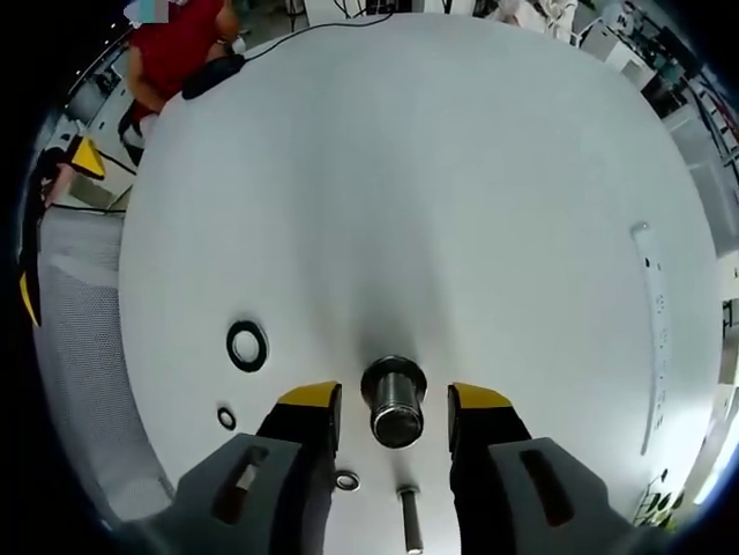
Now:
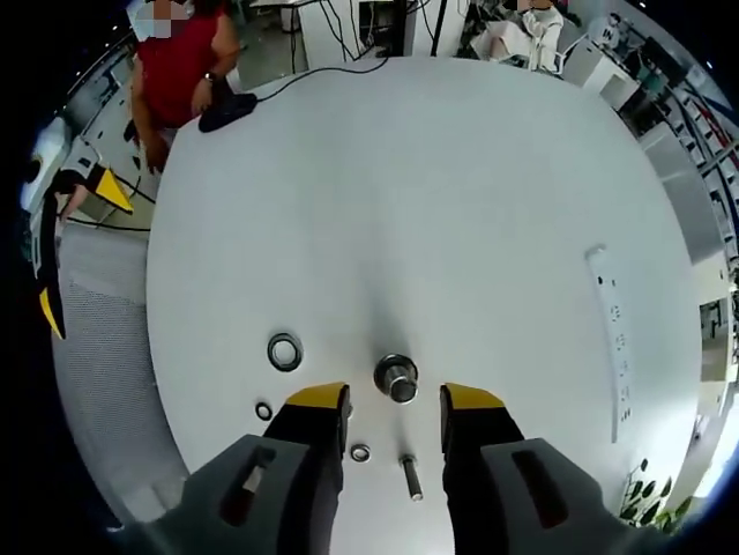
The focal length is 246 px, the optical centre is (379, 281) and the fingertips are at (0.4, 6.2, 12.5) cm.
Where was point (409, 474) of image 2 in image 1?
[407, 515]
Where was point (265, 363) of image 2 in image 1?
[226, 360]
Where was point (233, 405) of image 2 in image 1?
[197, 408]
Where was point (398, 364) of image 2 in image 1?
[398, 371]
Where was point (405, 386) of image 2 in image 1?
[401, 423]
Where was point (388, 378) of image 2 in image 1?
[381, 394]
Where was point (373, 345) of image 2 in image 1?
[366, 342]
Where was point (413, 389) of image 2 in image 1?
[413, 426]
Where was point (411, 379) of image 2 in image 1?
[410, 407]
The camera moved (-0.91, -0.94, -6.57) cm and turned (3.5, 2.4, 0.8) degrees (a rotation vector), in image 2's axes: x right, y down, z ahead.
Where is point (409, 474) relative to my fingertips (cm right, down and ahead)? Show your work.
In image 1: (407, 515)
Lens distortion: too large to triangulate
Estimated depth ≈ 16.2 cm
Right of the camera ≈ 2.5 cm
Down from the camera ≈ 16.6 cm
Offset = (right, down, depth) - fingertips = (2.5, 16.6, 16.2) - (0.4, 6.2, 12.5) = (2.1, 10.4, 3.7) cm
Between the fingers? no
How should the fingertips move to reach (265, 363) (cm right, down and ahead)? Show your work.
In image 1: (226, 360)
Lens distortion: too large to triangulate
Estimated depth ≈ 20.3 cm
Right of the camera ≈ -10.8 cm
Down from the camera ≈ 7.7 cm
Offset = (right, down, depth) - fingertips = (-10.8, 7.7, 20.3) - (0.4, 6.2, 12.5) = (-11.2, 1.5, 7.8) cm
Between the fingers? no
